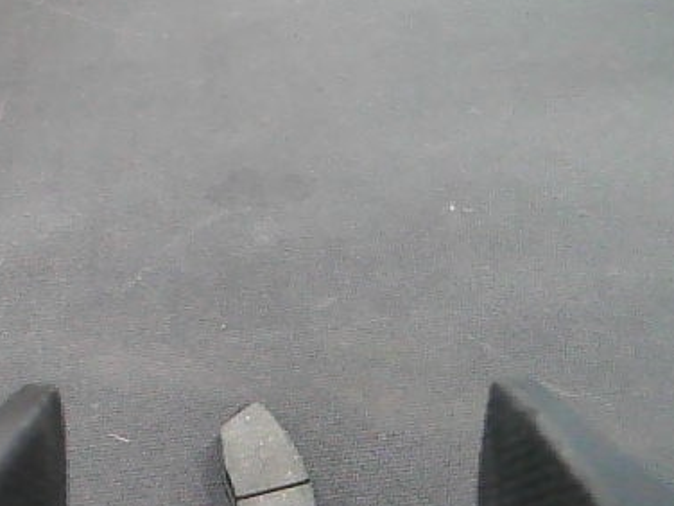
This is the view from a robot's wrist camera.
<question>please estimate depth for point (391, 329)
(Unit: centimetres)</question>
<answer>47.6</answer>
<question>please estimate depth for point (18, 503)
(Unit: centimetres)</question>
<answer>9.6</answer>
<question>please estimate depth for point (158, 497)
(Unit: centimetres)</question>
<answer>39.3</answer>
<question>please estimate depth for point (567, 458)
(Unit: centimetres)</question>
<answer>9.9</answer>
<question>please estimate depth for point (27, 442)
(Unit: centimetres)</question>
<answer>9.8</answer>
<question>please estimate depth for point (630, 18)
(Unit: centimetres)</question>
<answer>77.3</answer>
